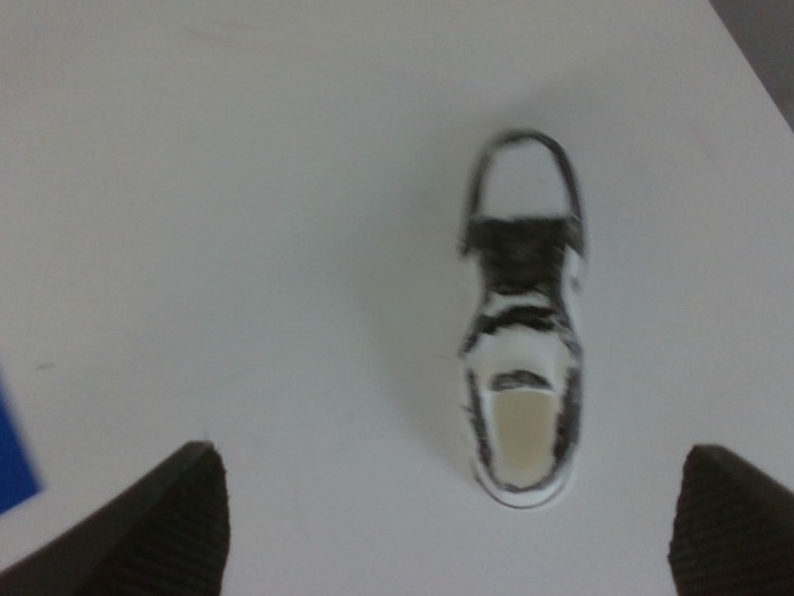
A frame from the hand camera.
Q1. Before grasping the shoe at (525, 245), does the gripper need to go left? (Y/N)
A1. N.

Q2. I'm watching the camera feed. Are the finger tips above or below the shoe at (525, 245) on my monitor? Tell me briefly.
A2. In the image, the finger tips are below the shoe at (525, 245).

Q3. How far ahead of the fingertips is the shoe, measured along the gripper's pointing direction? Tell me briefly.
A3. Around 18.6 centimeters to go.

